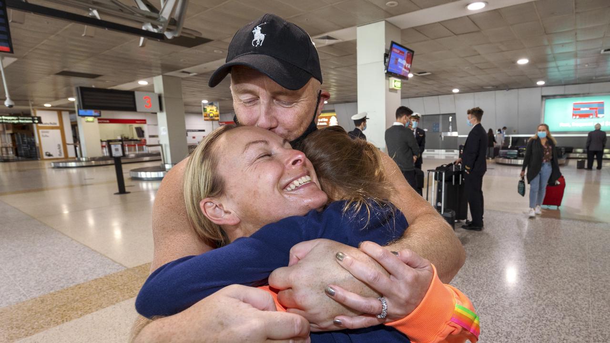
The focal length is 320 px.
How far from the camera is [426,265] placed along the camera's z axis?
0.71m

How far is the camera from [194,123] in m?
30.7

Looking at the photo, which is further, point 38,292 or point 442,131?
point 442,131

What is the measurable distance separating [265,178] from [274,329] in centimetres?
43

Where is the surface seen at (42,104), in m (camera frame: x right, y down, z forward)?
(-17.97, -4.58, 21.78)

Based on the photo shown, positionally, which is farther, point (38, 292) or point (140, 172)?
point (140, 172)

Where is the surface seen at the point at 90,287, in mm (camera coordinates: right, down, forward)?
(-2159, 1170, 3211)

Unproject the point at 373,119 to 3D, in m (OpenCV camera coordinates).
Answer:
(1.57, -1.19, 7.27)

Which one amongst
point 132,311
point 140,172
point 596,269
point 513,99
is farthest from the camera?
point 513,99

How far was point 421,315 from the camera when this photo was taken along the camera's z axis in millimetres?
697

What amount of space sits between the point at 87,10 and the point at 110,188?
7.51 m

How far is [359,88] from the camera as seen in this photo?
288 inches

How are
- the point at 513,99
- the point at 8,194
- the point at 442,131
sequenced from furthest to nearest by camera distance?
the point at 442,131, the point at 513,99, the point at 8,194

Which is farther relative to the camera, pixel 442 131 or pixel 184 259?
pixel 442 131

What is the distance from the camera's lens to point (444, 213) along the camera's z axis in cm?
446

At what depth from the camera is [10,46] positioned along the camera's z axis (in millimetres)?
4125

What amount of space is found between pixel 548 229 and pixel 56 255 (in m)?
6.96

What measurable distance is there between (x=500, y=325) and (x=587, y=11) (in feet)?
25.0

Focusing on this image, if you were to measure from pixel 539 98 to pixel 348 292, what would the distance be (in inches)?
911

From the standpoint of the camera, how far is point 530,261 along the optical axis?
144 inches

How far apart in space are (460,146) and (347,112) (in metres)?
11.3

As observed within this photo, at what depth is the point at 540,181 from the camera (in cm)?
577

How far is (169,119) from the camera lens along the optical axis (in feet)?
40.8
